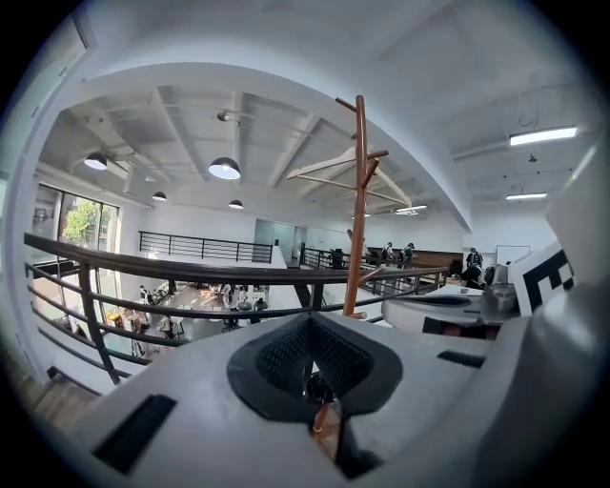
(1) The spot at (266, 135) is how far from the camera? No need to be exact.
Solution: About 3.3 m
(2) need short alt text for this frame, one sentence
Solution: Fisheye wrist view of a wooden coat stand by a dark railing, overlooking a bright white two-level workspace.
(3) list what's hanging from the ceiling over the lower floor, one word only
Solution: Lamps
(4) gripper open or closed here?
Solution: It looks closed, with the tips of the black fingers together.
